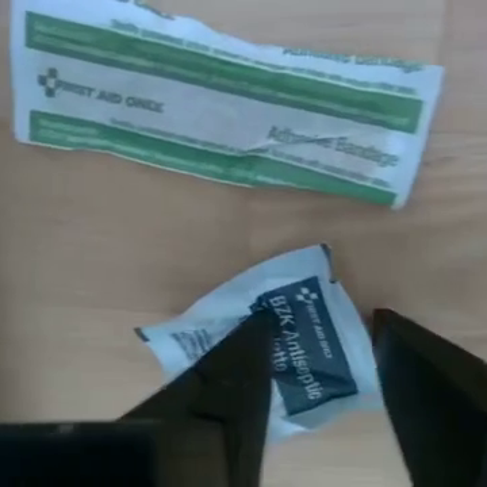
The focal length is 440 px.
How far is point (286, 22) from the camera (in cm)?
8.9
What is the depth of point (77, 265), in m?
0.112
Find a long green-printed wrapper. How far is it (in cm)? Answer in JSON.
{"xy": [227, 100], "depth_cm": 9.3}
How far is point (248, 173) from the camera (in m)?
0.099
